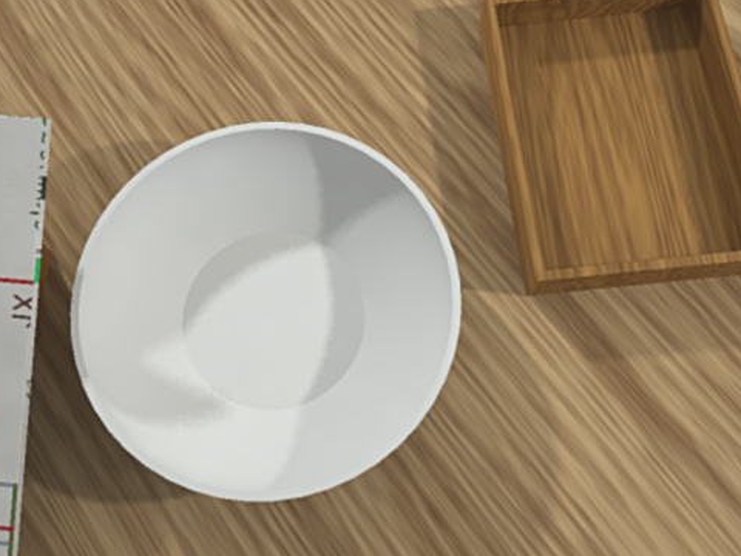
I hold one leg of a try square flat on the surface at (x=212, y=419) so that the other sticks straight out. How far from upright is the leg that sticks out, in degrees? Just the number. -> 28
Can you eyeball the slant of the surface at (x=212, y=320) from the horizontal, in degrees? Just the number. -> 0
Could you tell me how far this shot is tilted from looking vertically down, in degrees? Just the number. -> 17
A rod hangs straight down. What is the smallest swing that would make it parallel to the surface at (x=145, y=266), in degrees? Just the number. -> 56
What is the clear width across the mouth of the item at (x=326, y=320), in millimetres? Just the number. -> 162
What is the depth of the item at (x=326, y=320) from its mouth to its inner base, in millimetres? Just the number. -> 36
